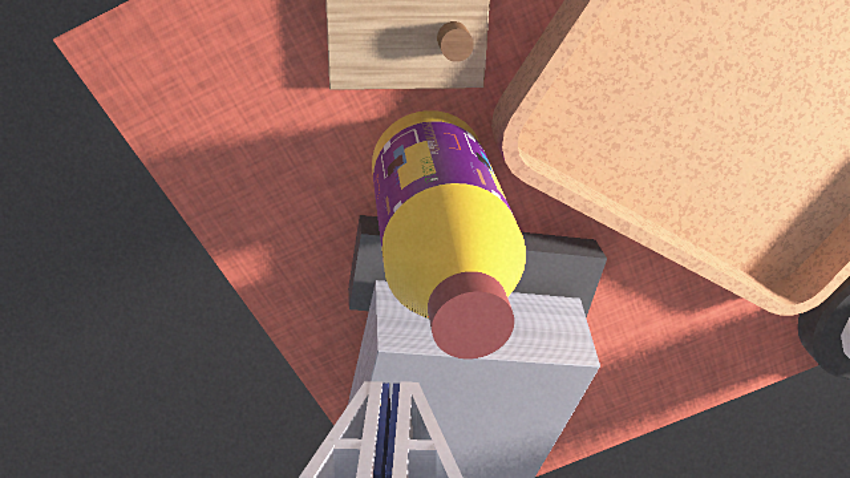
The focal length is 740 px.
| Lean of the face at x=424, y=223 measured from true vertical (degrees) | 30 |
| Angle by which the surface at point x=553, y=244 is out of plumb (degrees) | 0 |
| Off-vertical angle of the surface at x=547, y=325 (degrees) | 13 |
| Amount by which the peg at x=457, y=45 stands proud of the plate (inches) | 0.5 |
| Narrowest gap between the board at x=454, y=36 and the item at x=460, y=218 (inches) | 0.6 |
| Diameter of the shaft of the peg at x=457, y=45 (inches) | 0.6 |
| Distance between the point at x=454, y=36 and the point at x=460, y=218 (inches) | 3.7 |
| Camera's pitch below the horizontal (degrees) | 59 |
